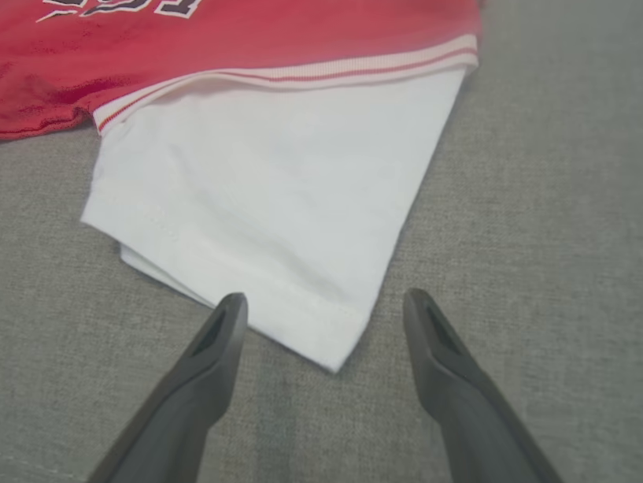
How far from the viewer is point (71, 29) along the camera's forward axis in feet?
0.674

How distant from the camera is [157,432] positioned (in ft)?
0.214

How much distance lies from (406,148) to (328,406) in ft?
0.284

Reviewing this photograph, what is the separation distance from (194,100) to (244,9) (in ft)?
0.260

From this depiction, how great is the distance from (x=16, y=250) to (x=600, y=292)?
20.3 cm

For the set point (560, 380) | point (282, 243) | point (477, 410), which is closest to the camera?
point (477, 410)

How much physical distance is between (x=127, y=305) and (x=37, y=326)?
3.7 centimetres

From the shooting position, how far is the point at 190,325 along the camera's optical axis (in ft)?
0.402

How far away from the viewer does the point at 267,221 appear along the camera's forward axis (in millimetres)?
126

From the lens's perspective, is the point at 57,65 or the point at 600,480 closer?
the point at 600,480

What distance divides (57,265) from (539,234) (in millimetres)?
166

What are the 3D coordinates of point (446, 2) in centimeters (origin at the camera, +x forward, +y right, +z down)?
(16.3, 5.3, -10.2)

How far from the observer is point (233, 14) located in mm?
201

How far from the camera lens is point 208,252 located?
12.6cm

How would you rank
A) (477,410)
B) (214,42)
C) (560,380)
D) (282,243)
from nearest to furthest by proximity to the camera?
(477,410) < (560,380) < (282,243) < (214,42)

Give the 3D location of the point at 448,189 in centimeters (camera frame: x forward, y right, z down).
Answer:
(12.5, 4.1, -1.7)

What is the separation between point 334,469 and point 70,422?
3.33 inches

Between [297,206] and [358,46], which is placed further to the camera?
[358,46]

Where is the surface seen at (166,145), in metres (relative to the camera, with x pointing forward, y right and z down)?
(0.142, -0.057, -0.036)

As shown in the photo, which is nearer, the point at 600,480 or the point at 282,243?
the point at 600,480

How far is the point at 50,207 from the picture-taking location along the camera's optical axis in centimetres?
15.9

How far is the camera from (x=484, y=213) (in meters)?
0.119

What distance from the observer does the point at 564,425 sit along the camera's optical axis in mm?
91
